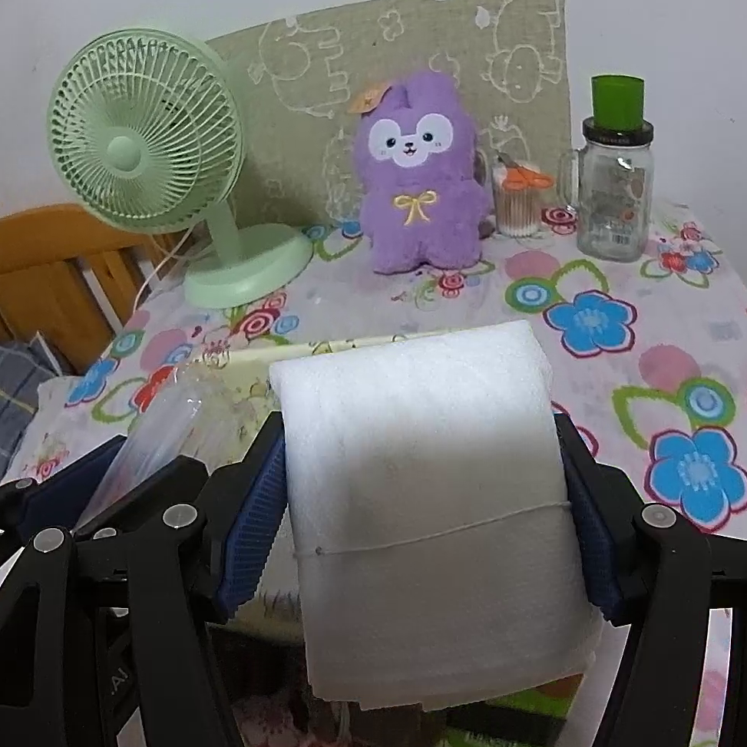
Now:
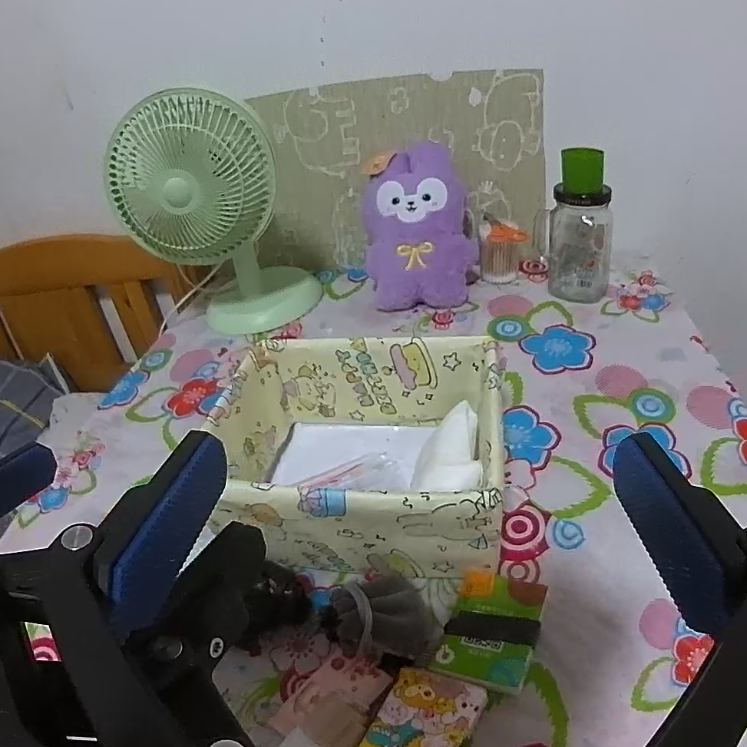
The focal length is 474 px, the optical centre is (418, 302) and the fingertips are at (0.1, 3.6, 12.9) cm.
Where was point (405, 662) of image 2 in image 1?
out of view
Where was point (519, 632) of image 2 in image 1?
[538, 731]
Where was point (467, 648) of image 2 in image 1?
out of view
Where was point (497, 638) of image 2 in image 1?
[510, 737]
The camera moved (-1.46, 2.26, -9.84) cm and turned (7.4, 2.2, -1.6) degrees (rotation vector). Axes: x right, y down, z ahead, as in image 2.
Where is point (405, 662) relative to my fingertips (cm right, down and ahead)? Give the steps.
Match in image 1: out of view, so can't triangulate
Estimated depth ≈ 22.0 cm
Right of the camera ≈ -0.8 cm
Down from the camera ≈ 21.3 cm
From the fingertips = (right, down, depth) - fingertips = (-0.8, 21.3, 22.0) - (0.1, 3.6, 12.9) = (-0.9, 17.7, 9.1) cm
Between the fingers? no
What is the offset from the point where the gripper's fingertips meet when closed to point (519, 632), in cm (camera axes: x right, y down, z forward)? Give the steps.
Match in image 1: (538, 731)
Lens distortion: too large to triangulate
Estimated depth ≈ 21.6 cm
Right of the camera ≈ 5.7 cm
Down from the camera ≈ 18.7 cm
From the fingertips = (right, down, depth) - fingertips = (5.7, 18.7, 21.6) - (0.1, 3.6, 12.9) = (5.6, 15.1, 8.7) cm
Between the fingers? no
